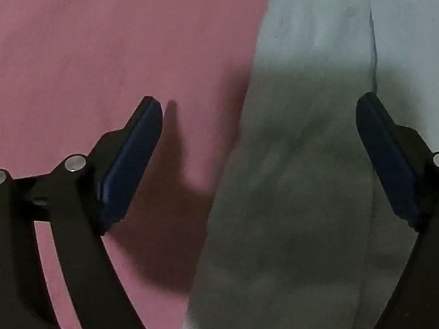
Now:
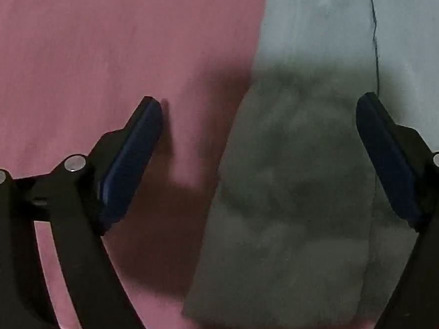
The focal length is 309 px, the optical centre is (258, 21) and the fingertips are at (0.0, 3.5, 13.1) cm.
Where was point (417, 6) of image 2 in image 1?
[421, 34]
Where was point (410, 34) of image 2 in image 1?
[413, 65]
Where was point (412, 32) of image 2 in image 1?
[415, 62]
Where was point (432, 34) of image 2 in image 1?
[437, 62]
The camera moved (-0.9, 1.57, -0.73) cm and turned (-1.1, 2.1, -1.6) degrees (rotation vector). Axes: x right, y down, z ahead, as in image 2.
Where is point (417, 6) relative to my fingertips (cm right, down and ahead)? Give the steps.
In image 1: (421, 34)
Lens distortion: too large to triangulate
Estimated depth ≈ 16.3 cm
Right of the camera ≈ 9.3 cm
Down from the camera ≈ -0.9 cm
From the fingertips = (right, down, depth) − fingertips = (9.3, -0.9, 16.3) − (0.0, 3.5, 13.1) = (9.3, -4.4, 3.2) cm
If I closed now, would that point be between the fingertips? no
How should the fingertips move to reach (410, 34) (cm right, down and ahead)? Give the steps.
In image 1: (413, 65)
Lens distortion: too large to triangulate
Estimated depth ≈ 15.0 cm
Right of the camera ≈ 8.1 cm
Down from the camera ≈ 0.7 cm
From the fingertips = (right, down, depth) − fingertips = (8.1, 0.7, 15.0) − (0.0, 3.5, 13.1) = (8.1, -2.8, 1.9) cm
If I closed now, would that point be between the fingertips? no
